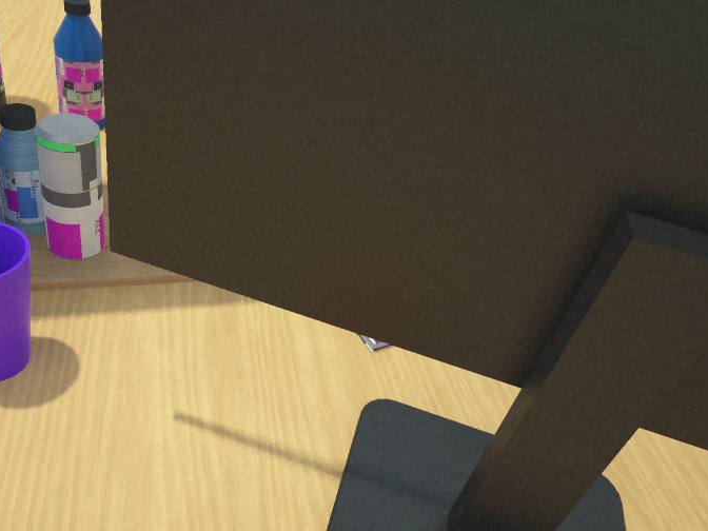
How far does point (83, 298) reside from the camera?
55.3 cm

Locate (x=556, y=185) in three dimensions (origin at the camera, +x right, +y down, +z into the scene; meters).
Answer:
(0.097, -0.038, 0.295)

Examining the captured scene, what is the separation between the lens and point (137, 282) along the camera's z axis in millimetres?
581

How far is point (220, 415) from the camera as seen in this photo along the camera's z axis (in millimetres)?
486

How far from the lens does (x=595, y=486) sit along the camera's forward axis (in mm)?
504

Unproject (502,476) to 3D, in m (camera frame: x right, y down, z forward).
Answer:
(0.091, 0.130, 0.380)

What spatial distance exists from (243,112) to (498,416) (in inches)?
14.78

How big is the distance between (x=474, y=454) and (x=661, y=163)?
301 mm

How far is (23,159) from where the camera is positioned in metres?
0.54

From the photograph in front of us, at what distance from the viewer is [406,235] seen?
1.081 ft

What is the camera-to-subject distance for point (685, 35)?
0.817 feet

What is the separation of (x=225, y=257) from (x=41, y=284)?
10.87 inches

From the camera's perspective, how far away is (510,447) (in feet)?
1.19

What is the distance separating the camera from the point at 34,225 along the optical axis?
1.920 feet

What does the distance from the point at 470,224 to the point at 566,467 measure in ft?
0.52

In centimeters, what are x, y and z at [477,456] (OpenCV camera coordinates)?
(10.0, 15.6, 50.0)
